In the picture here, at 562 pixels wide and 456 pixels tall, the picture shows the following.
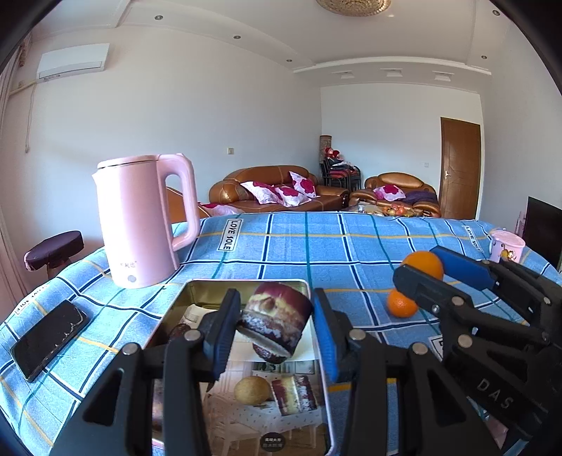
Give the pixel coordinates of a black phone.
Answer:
[49,339]

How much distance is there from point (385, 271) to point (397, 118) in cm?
434.1

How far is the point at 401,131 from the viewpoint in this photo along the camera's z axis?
3.23 meters

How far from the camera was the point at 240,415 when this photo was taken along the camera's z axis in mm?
130

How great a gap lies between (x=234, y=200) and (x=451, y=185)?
3907mm

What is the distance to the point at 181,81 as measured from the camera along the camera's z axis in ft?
5.98

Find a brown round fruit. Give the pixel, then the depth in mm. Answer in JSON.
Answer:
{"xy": [252, 390], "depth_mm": 137}

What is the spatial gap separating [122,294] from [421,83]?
4.93m

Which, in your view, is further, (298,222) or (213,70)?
(213,70)

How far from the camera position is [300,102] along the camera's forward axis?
11.570 feet

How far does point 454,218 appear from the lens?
3.07 metres

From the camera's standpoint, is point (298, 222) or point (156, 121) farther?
point (156, 121)

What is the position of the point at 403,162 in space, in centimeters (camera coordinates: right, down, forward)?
(246.4, -148.9, 340.7)

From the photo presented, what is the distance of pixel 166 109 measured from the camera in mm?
1829

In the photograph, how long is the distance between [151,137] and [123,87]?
27.82 inches

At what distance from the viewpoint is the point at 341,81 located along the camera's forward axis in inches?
135.56

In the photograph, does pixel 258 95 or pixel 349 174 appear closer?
pixel 258 95

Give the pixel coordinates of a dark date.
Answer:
(179,332)

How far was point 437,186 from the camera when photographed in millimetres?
3114

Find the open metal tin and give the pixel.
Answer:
(242, 286)

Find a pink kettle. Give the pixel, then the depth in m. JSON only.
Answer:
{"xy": [141, 221], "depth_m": 0.293}

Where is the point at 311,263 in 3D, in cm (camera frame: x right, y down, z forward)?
(6.4, 4.2, 36.9)
